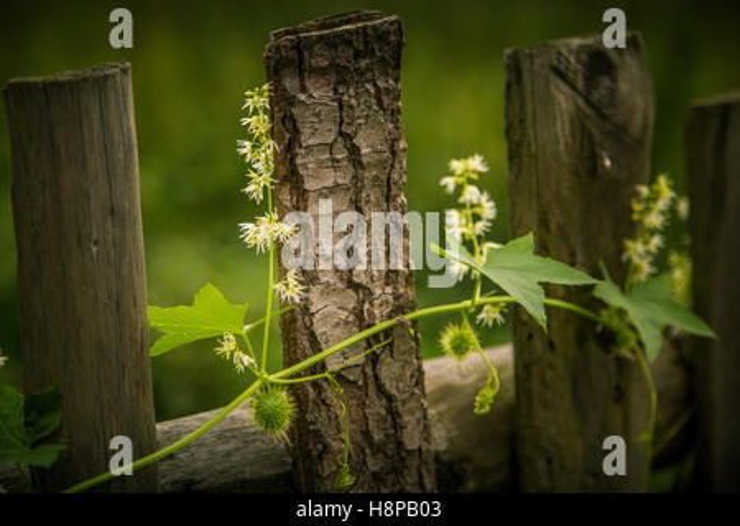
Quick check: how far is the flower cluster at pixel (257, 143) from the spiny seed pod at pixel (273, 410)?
Approx. 14.8 cm

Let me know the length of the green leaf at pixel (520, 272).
Approx. 9.7 cm

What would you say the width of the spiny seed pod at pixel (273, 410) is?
Approx. 2.2 cm

